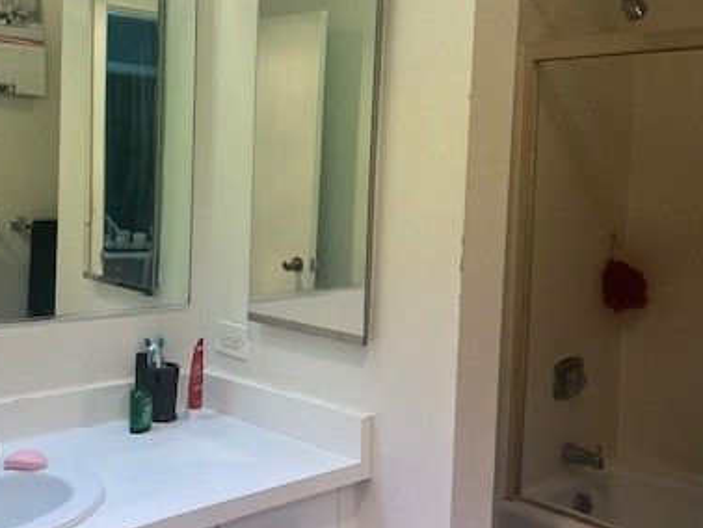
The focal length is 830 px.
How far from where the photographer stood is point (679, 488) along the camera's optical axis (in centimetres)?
306

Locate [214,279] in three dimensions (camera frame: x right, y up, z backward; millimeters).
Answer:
(-321, -37, -1932)

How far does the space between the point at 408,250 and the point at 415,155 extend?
17cm

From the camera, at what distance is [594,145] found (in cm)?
302

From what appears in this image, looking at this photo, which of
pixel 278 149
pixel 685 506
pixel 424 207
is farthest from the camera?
pixel 685 506

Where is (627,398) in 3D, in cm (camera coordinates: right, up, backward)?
(104, -51, -330)

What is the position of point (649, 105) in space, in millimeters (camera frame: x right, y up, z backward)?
(1089, 587, -3142)

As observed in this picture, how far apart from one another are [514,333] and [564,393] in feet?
1.30

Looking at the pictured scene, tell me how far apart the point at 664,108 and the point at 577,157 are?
0.43m

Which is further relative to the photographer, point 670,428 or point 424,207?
point 670,428

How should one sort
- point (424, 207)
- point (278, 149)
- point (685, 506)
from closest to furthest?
point (424, 207), point (278, 149), point (685, 506)

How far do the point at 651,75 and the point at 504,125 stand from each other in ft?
6.11

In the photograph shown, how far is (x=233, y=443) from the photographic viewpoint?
1679 millimetres

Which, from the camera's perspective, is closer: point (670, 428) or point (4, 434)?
point (4, 434)

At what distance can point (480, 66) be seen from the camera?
1.43 metres

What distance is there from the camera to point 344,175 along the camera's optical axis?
166cm

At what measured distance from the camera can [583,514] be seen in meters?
2.82

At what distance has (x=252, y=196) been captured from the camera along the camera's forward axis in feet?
6.02

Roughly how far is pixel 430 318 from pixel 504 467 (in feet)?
4.78

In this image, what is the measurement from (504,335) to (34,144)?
65.9 inches

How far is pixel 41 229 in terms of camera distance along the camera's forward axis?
167 cm

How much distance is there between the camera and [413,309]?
5.04 feet
